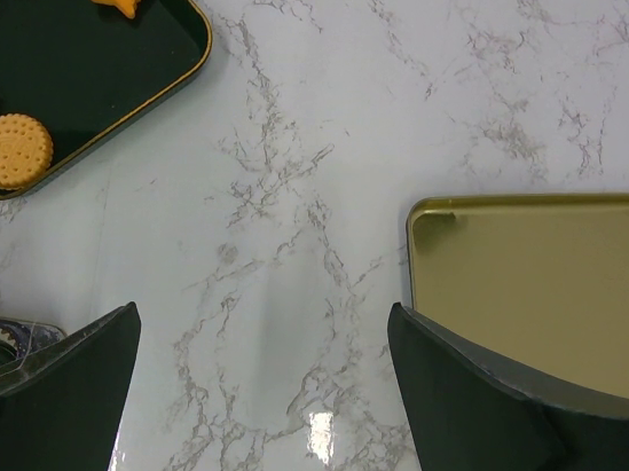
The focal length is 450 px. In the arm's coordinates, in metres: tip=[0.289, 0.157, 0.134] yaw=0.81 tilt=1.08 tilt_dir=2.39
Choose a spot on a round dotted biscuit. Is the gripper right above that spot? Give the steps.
Round dotted biscuit: pixel (13, 147)
Spot straight below the gripper: (266, 335)
Offset right in the picture ≈ -0.156 m
Offset up in the picture ≈ 0.114 m
Picture right, in the arm's axes = (cos(yaw), sin(yaw)) = (cos(0.81), sin(0.81)) = (0.689, 0.724)
Picture up, in the arm's axes = (-sin(yaw), cos(yaw)) = (-0.724, 0.689)
Move = offset right · picture right + offset up · picture up = -0.156 · (0.689, 0.724) + 0.114 · (-0.724, 0.689) = (-0.190, -0.034) m
Goal = tip + move = (0.289, 0.157) + (-0.190, -0.034) = (0.099, 0.123) m
Length of the move = √((-0.190)² + (-0.034)²) = 0.193 m
Lined up (within 0.02 m)? 0.193 ≥ 0.02, so no
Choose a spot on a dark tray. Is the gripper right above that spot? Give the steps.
Dark tray: pixel (61, 60)
Spot straight below the gripper: (266, 335)
Offset right in the picture ≈ -0.138 m
Offset up in the picture ≈ 0.183 m
Picture right, in the arm's axes = (cos(yaw), sin(yaw)) = (cos(0.81), sin(0.81)) = (0.689, 0.724)
Picture up, in the arm's axes = (-sin(yaw), cos(yaw)) = (-0.724, 0.689)
Move = offset right · picture right + offset up · picture up = -0.138 · (0.689, 0.724) + 0.183 · (-0.724, 0.689) = (-0.228, 0.026) m
Goal = tip + move = (0.289, 0.157) + (-0.228, 0.026) = (0.061, 0.183) m
Length of the move = √((-0.228)² + 0.026²) = 0.229 m
Lined up (within 0.02 m)? 0.229 ≥ 0.02, so no
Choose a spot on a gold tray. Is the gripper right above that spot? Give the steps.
Gold tray: pixel (527, 275)
Spot straight below the gripper: (266, 335)
Offset right in the picture ≈ 0.161 m
Offset up in the picture ≈ 0.036 m
Picture right, in the arm's axes = (cos(yaw), sin(yaw)) = (cos(0.81), sin(0.81)) = (0.689, 0.724)
Picture up, in the arm's axes = (-sin(yaw), cos(yaw)) = (-0.724, 0.689)
Move = offset right · picture right + offset up · picture up = 0.161 · (0.689, 0.724) + 0.036 · (-0.724, 0.689) = (0.085, 0.141) m
Goal = tip + move = (0.289, 0.157) + (0.085, 0.141) = (0.374, 0.298) m
Length of the move = √(0.085² + 0.141²) = 0.165 m
Lined up (within 0.02 m)? 0.165 ≥ 0.02, so no
